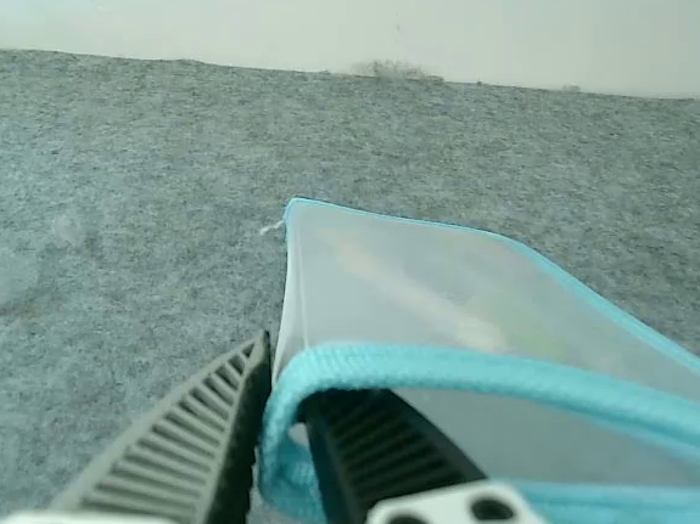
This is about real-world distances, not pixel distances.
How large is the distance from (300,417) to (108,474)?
37 millimetres

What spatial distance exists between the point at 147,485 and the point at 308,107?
0.333m

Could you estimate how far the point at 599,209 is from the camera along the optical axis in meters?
0.336

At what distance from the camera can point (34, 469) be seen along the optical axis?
199mm

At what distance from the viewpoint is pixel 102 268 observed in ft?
0.878

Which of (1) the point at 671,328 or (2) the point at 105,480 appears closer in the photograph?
(2) the point at 105,480

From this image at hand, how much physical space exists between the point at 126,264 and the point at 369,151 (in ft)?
0.546

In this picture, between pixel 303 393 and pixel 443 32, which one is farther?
pixel 443 32

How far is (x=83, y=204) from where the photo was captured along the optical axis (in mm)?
296

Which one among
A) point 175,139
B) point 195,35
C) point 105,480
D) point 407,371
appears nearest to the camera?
point 105,480

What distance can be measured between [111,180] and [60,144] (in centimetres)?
4.9

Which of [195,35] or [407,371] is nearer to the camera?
[407,371]

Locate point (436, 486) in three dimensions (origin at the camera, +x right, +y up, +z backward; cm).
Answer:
(1.3, -3.3, -8.2)

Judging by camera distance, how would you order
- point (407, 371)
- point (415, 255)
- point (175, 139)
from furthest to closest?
point (175, 139), point (415, 255), point (407, 371)

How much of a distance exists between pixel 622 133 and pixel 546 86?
0.226 ft

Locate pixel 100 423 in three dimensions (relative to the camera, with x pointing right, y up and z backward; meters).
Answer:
(-0.098, -0.064, -0.214)

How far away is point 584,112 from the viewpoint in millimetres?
412

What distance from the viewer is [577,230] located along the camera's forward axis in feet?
1.055

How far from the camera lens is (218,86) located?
39.0 centimetres

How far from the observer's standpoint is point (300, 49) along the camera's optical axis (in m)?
0.406

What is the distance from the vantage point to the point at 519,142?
377mm

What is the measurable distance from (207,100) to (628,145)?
293 millimetres

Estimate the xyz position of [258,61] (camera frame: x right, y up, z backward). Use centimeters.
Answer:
(-6.9, 15.1, -41.0)
